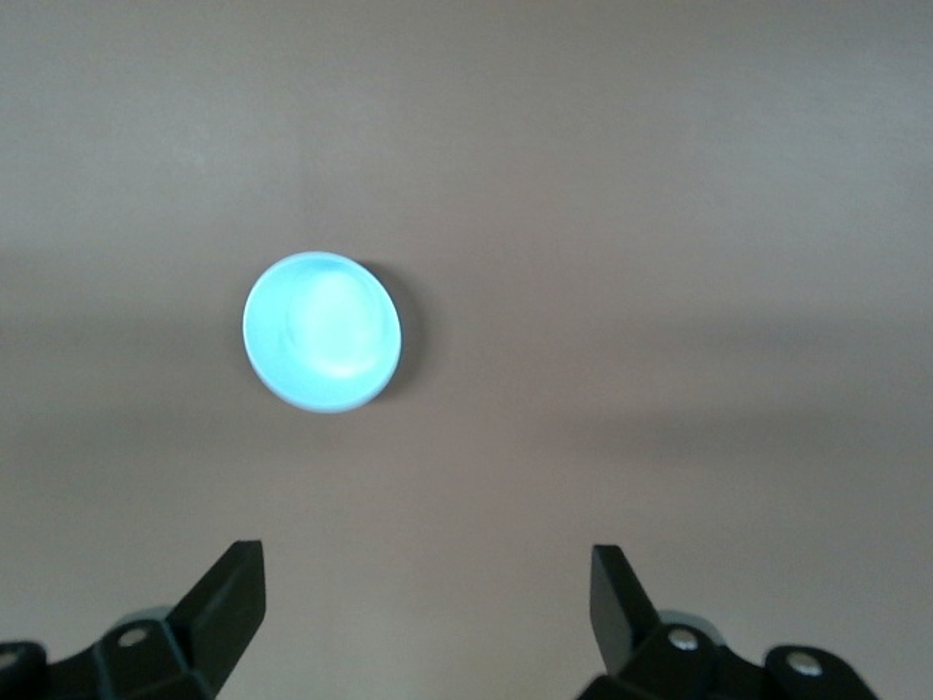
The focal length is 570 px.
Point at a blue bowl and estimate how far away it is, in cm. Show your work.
Location: (321, 331)
Edge pixels: (242, 332), (401, 332)
Size in pixels = 401 - 242 = 159 px
True size ~ 12.4 cm
Distance from the camera = focal length * true size / size in pixels = 570 * 12.4 / 159 = 44.5 cm
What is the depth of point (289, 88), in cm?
43.2
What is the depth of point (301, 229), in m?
0.46
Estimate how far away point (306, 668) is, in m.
0.55
